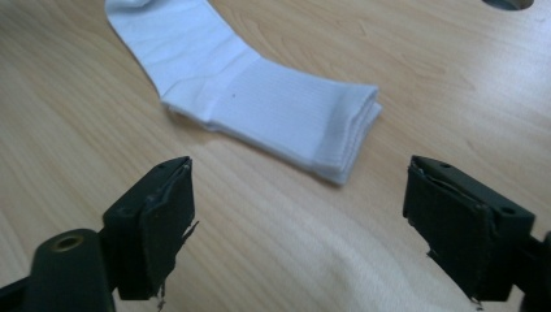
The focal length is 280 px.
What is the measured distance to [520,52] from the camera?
235mm

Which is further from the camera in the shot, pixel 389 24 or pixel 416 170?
pixel 389 24

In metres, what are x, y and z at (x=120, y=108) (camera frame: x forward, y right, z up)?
(0.225, -0.124, 0.038)

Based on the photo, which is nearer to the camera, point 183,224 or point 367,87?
point 183,224

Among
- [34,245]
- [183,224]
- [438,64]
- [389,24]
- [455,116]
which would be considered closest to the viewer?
[183,224]

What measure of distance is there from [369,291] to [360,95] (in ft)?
0.40

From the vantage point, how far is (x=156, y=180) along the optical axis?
0.264 feet

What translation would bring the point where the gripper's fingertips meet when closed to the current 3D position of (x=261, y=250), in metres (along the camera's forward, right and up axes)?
(0.056, -0.017, -0.050)

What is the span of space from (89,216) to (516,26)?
14.84 inches

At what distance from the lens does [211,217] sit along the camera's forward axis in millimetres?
179

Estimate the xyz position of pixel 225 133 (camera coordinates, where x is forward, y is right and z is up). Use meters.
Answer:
(0.209, -0.037, 0.017)

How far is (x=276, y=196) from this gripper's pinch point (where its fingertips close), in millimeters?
75

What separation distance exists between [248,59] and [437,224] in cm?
18.9

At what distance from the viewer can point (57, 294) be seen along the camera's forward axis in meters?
0.05

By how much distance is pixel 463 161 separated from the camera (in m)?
0.19

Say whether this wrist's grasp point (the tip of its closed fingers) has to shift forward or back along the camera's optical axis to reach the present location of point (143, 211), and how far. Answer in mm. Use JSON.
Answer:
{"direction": "back", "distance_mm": 46}

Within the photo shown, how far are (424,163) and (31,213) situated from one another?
232 mm

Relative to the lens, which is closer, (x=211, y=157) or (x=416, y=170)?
(x=416, y=170)

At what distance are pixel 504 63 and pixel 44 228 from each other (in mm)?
363

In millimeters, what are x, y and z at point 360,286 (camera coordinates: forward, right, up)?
(156, 48, -73)

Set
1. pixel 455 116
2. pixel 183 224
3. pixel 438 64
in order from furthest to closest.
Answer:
pixel 438 64, pixel 455 116, pixel 183 224

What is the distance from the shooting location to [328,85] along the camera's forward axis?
20.9 centimetres

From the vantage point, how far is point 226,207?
0.596 ft

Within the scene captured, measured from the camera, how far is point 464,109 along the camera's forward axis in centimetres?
21.0

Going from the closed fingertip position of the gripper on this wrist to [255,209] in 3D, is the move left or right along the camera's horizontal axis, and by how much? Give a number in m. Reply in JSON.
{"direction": "left", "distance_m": 0.021}

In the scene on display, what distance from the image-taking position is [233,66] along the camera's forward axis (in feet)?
0.74

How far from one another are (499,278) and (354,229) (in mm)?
106
